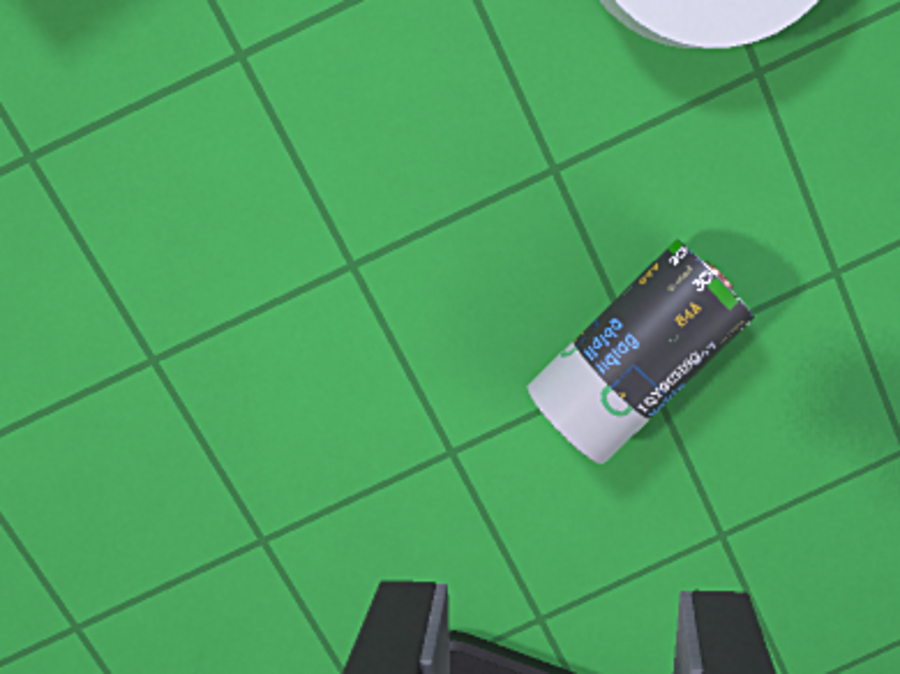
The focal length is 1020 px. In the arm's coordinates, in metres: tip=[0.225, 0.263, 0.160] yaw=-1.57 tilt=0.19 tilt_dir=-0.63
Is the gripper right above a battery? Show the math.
Battery: pixel (640, 352)
Going straight down, the gripper lands at: (517, 387)
Gap right in the picture ~ 0.026 m
Gap up in the picture ~ 0.016 m
Picture right, in the arm's axes = (cos(yaw), sin(yaw)) = (cos(-1.57), sin(-1.57)) = (0.001, -1.000)
Picture up, in the arm's axes = (-sin(yaw), cos(yaw)) = (1.000, 0.001)
Move = gap right * picture right + gap up * picture up = 0.026 * (0.001, -1.000) + 0.016 * (1.000, 0.001) = (0.016, -0.026) m
Target = tip + move = (0.225, 0.263) + (0.016, -0.026) = (0.241, 0.237) m
Length of the move = sqrt(0.016**2 + (-0.026)**2) = 0.031 m
Lined up (within 0.02 m)? 0.031 >= 0.02, so no
